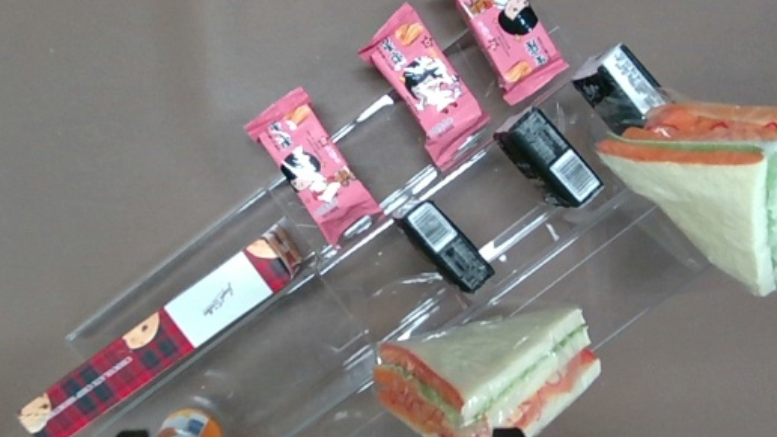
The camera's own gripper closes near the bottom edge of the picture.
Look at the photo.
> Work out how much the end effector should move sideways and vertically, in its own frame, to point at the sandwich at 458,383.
59 mm right / 44 mm down
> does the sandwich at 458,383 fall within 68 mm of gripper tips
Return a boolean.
False
